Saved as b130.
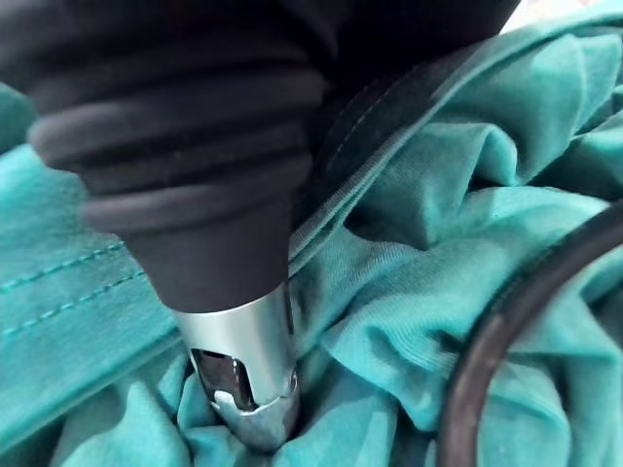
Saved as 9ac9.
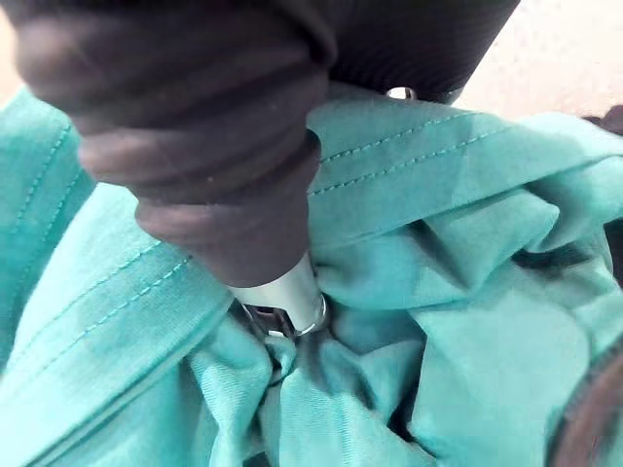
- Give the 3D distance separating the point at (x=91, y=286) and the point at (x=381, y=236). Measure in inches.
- Approx. 2.9 inches.
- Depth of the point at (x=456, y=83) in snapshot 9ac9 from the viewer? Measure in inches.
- Approx. 3.1 inches.
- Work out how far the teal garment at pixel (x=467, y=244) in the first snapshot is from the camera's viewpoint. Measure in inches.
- Approx. 2.9 inches.
